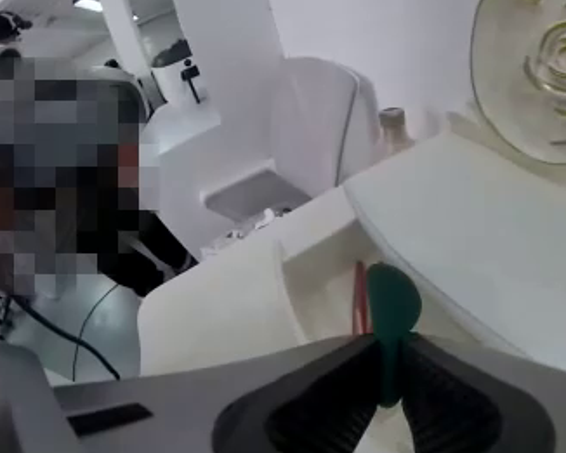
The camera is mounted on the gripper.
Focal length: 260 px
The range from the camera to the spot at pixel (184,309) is 13 inches.
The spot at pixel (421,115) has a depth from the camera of 12 inches.
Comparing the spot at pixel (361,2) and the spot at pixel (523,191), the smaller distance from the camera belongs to the spot at pixel (523,191).
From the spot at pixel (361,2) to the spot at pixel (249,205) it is 30 inches.
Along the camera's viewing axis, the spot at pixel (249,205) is 38 inches out.
